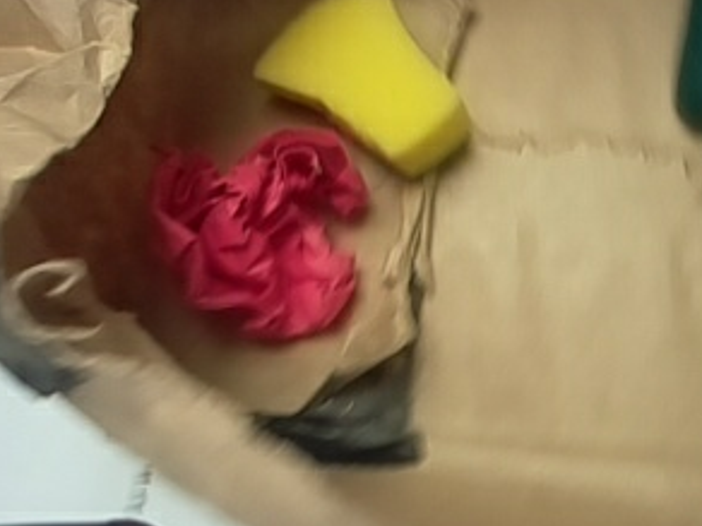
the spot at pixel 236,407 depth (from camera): 9.6 in
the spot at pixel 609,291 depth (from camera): 9.2 in
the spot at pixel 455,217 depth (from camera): 9.7 in
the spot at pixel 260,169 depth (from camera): 8.5 in
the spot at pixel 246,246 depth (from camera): 8.3 in
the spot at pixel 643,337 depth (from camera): 9.1 in
